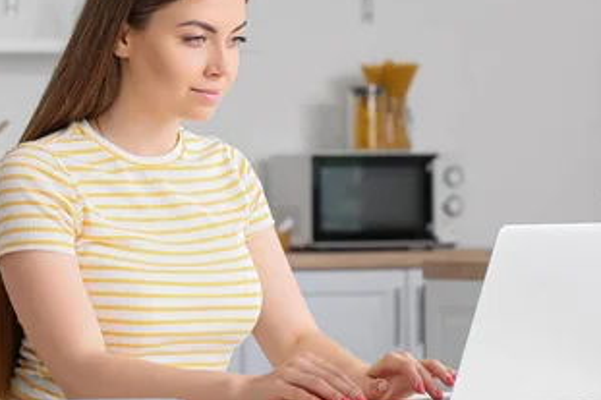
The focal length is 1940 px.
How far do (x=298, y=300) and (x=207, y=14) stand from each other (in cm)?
39

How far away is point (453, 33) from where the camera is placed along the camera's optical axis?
5.47 meters

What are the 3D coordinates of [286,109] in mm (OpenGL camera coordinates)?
(-37, 247, -5284)

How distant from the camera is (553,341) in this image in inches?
79.2

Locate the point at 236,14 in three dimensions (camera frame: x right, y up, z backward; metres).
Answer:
(-0.07, 0.21, -2.23)

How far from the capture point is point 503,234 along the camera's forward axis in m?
1.89

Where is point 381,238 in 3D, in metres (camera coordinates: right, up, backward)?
(0.21, -0.10, -4.98)

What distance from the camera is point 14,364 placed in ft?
7.33

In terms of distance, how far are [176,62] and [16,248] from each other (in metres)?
0.28

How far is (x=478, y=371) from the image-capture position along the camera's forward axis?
195cm

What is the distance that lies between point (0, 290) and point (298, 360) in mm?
397

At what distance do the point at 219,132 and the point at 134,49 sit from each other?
117 inches

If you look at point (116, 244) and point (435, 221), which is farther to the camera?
point (435, 221)

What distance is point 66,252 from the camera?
6.91ft

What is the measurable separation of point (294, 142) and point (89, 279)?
3.15 meters

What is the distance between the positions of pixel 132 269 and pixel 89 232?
6cm

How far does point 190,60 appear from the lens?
2.20 metres

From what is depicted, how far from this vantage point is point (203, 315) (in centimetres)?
220

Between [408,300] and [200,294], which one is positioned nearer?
[200,294]

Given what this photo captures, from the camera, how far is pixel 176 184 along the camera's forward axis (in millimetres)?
2262
